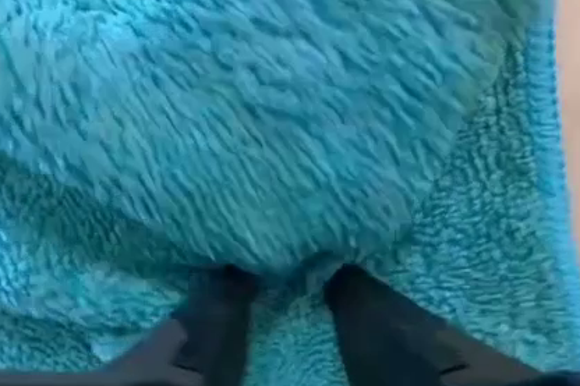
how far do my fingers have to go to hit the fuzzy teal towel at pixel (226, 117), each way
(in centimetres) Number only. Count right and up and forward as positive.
(-1.7, 4.0, 0.3)
